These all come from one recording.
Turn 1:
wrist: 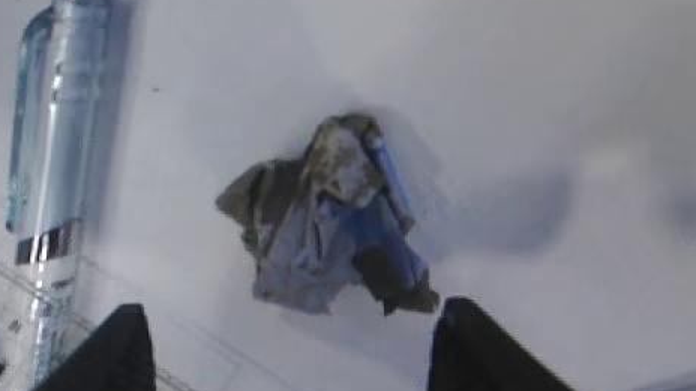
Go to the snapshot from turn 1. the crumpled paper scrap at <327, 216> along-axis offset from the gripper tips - 0.016 metres.
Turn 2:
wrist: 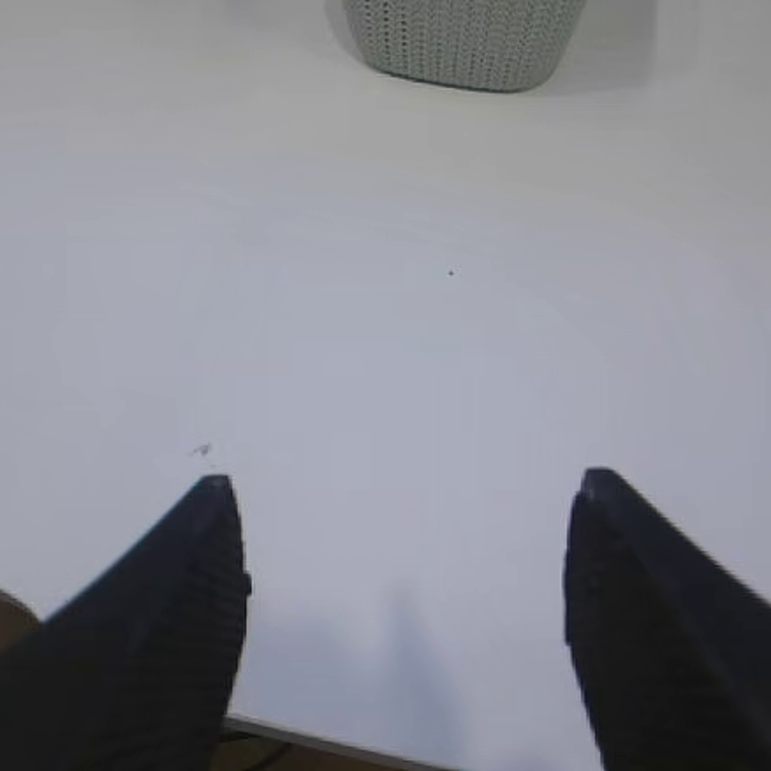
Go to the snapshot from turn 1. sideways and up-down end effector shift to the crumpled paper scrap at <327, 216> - Right 0.008 metres and up 0.011 metres.
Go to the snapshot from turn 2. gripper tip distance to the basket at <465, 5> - 0.397 metres.
